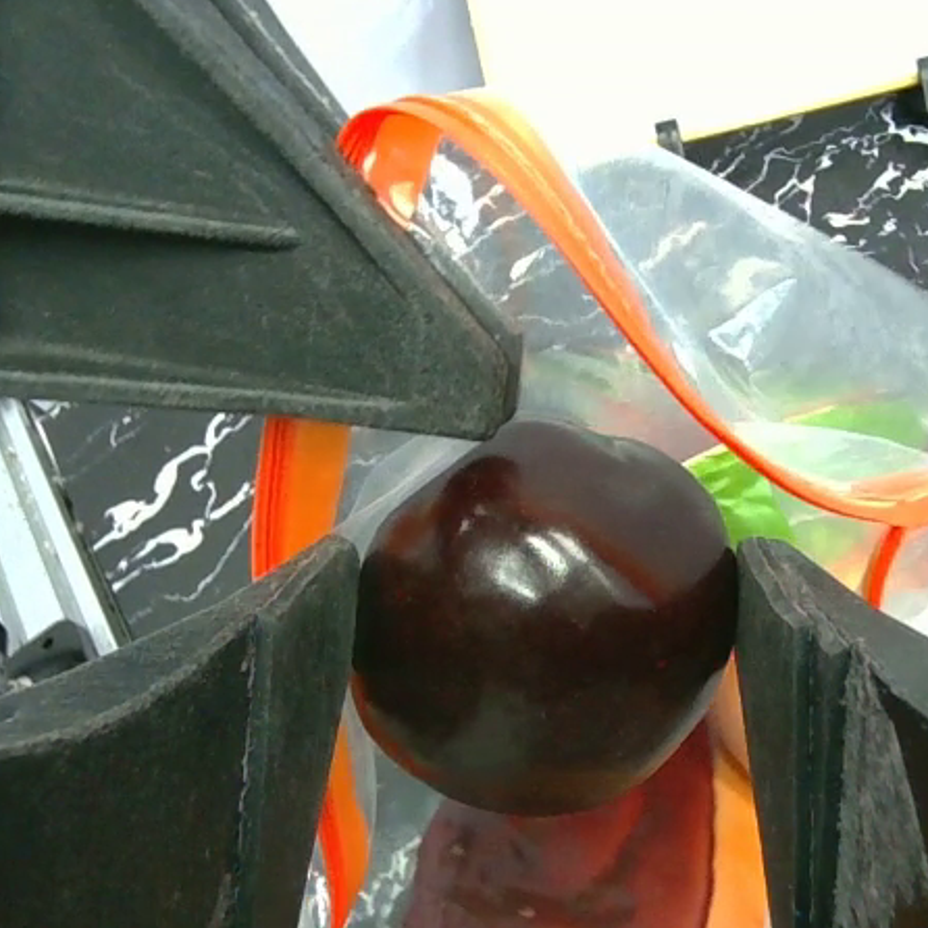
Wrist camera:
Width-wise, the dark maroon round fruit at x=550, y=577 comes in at 5.8 cm.
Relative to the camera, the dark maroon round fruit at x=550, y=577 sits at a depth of 12.7 cm.
